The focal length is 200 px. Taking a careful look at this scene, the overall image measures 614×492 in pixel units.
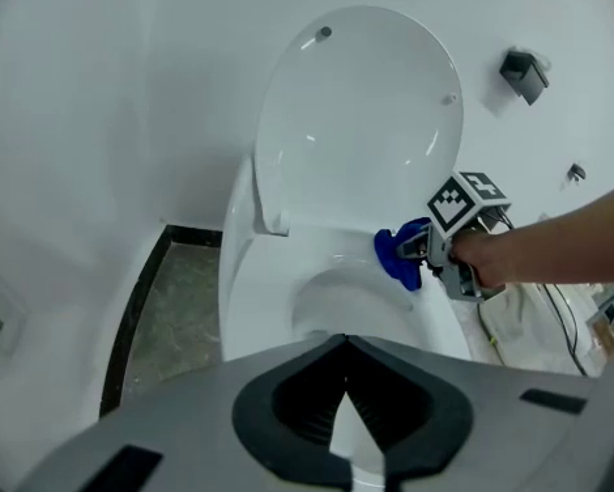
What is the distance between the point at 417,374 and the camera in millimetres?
59

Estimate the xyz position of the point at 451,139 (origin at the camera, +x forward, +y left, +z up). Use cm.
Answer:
(27.8, -26.2, 20.2)

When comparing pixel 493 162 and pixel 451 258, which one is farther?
pixel 493 162

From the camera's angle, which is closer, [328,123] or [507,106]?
[328,123]

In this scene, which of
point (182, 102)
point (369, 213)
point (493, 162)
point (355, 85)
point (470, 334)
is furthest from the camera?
point (470, 334)

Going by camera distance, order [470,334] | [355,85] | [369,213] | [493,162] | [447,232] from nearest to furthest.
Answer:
[447,232] → [355,85] → [369,213] → [493,162] → [470,334]

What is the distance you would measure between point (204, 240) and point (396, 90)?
788 mm

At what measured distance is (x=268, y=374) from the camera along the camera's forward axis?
0.226 feet

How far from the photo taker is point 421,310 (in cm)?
30.0

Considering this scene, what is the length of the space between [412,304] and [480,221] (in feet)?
0.64

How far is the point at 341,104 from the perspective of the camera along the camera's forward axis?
0.838ft

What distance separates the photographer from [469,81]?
1.228 ft

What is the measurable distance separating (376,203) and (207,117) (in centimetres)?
52.2

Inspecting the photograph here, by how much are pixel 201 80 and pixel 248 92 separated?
136 mm

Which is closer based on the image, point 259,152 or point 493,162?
point 259,152

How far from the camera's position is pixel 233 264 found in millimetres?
276

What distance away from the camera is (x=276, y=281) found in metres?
0.27

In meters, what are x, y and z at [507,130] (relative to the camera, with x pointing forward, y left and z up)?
(0.457, -0.763, 0.462)

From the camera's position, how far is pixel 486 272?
17.5 cm

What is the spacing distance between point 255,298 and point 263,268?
0.05m

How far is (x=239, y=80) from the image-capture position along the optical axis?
42.3cm

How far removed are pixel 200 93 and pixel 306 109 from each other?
40.9cm

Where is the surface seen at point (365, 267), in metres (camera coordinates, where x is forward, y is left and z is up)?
(0.343, -0.104, -0.040)
